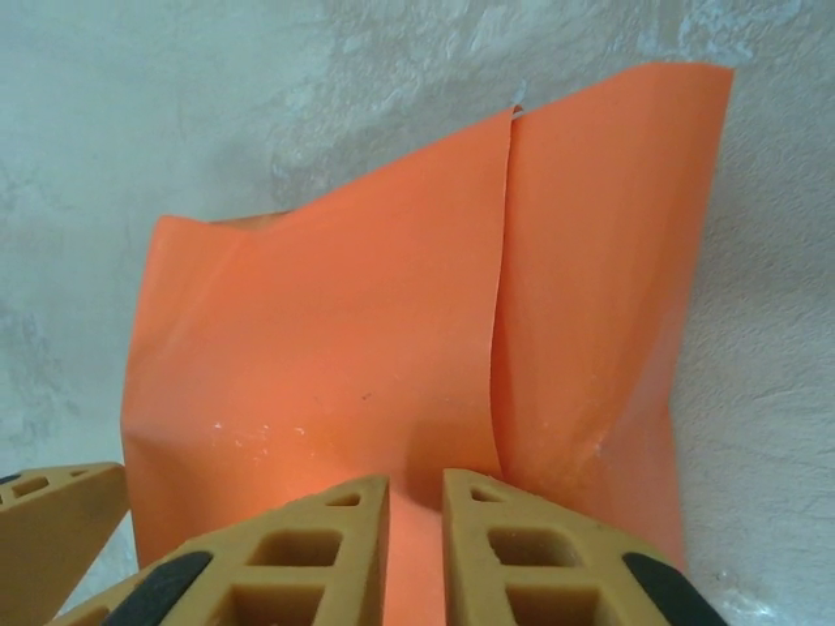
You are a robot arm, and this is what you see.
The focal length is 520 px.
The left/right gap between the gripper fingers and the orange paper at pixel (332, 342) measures 0.8 in to the left.
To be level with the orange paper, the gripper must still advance 1.3 in.
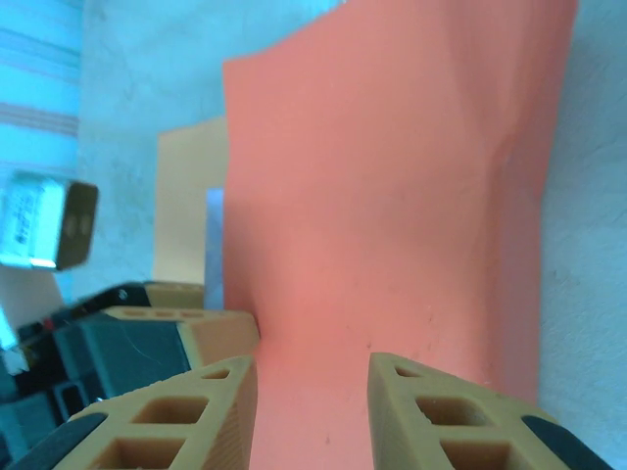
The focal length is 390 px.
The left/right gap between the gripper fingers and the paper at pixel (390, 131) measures 1.0 in to the right.
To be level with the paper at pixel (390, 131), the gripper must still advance 2.7 in.
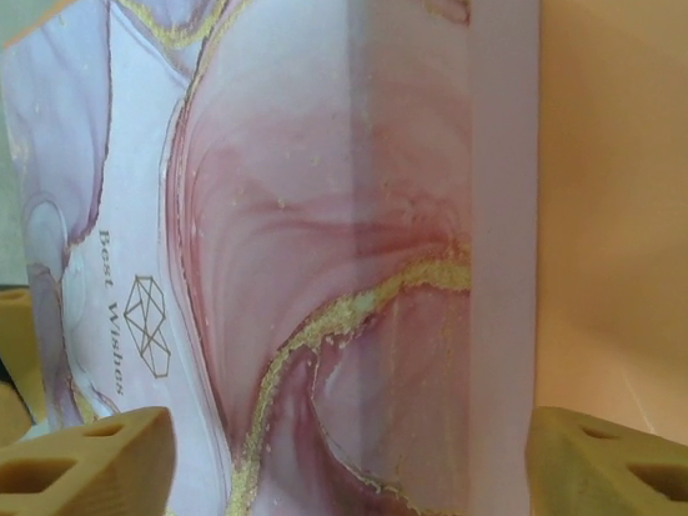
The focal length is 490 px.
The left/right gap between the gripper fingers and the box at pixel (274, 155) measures 0.5 in to the left.
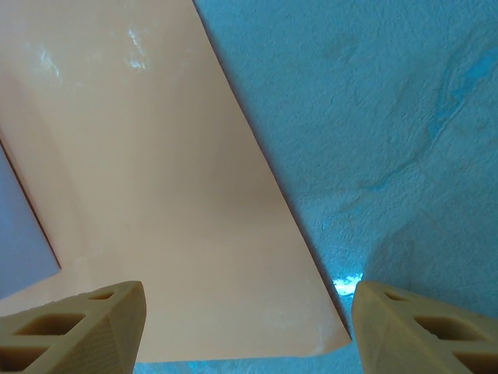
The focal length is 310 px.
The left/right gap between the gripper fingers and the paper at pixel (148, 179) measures 1.8 in to the left.
